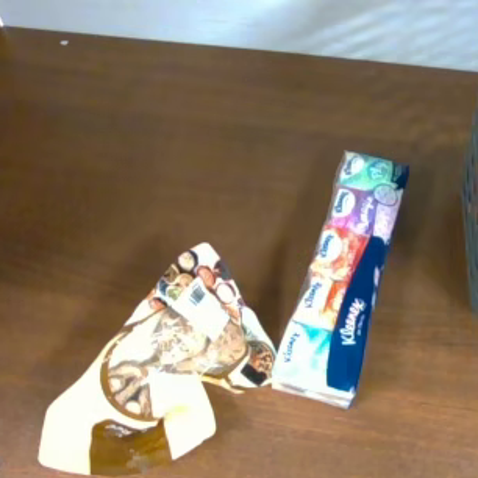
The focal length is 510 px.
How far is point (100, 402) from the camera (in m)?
0.417
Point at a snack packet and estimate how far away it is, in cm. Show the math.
Position in the image: (128, 419)
Edge pixels: (89, 474), (240, 299)
Size in pixels = √((240 − 89)² + (474 − 299)²) = 231 px
Actual size ≈ 19.3 cm
Depth = focal length × actual size / size in pixels = 510 × 19.3 / 231 = 42.6 cm
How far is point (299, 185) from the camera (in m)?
0.604
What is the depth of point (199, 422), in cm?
44.2
